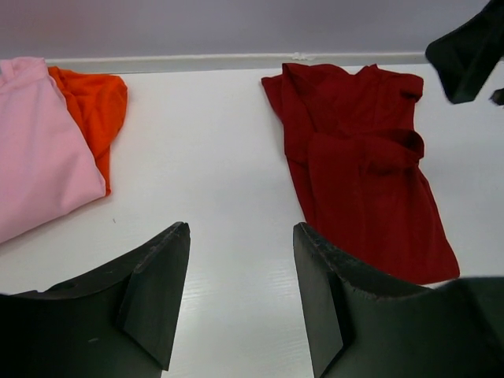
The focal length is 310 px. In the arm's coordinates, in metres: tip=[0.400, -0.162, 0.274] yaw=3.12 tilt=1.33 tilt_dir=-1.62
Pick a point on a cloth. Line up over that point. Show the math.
Cloth: pixel (354, 147)
Where the gripper would land: (221, 294)
Error right in the image ≈ 0.184 m
Error up in the image ≈ 0.203 m
Image right, in the arm's axes = (cos(yaw), sin(yaw)) = (cos(3.12), sin(3.12)) = (-1.000, 0.022)
Image up, in the arm's axes = (-sin(yaw), cos(yaw)) = (-0.022, -1.000)
Move = error right × image right + error up × image up = 0.184 × (-1.000, 0.022) + 0.203 × (-0.022, -1.000) = (-0.188, -0.199) m
Target = tip + move = (0.400, -0.162) + (-0.188, -0.199) = (0.212, -0.361) m
Distance to move = √((-0.188)² + (-0.199)²) = 0.274 m
Lined up to begin with (within 0.02 m)? 0.274 ≥ 0.02, so no
